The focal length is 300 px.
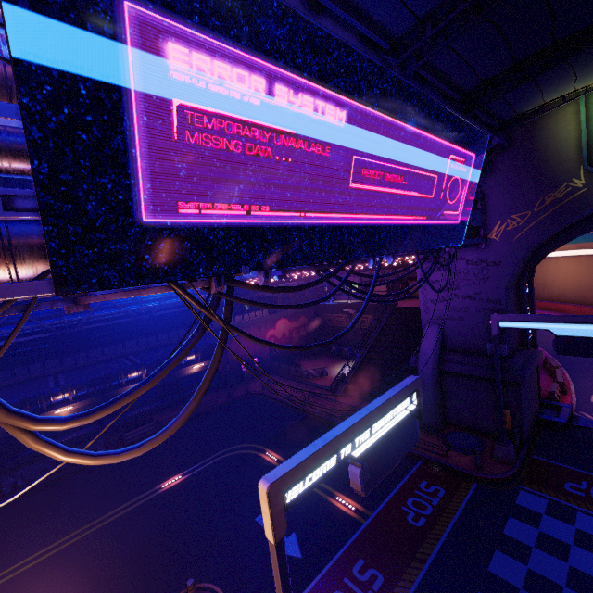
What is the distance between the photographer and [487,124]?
11961 mm

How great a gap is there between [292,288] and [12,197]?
4.88 meters

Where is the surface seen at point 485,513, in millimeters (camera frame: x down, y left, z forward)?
(8828, -7699, 12047)

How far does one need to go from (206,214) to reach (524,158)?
52.6 feet

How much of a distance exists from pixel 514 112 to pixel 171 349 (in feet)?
81.8

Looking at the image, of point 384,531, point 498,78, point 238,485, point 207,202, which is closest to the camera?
point 207,202

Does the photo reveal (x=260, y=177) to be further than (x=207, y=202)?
Yes

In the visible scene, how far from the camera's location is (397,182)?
8305 millimetres

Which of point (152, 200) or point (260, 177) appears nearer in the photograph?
point (152, 200)

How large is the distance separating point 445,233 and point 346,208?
630 cm

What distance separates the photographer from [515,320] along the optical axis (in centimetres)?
1343

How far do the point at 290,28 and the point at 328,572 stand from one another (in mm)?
15454

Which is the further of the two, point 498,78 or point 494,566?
point 494,566

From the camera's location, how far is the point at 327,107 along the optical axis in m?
5.93

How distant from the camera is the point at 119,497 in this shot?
1603 cm

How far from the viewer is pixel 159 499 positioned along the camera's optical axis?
50.5 feet

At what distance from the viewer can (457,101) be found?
31.6 feet

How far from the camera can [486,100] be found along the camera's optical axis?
1040cm

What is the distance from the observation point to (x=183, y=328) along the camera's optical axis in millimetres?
27672

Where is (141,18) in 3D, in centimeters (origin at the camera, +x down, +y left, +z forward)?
(-340, 190, 362)

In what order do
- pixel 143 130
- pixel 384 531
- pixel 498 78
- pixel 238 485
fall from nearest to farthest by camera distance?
pixel 143 130, pixel 498 78, pixel 384 531, pixel 238 485

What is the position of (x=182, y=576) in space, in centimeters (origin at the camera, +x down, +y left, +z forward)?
(1055, 431, 1116)

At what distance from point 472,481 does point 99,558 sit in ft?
54.7
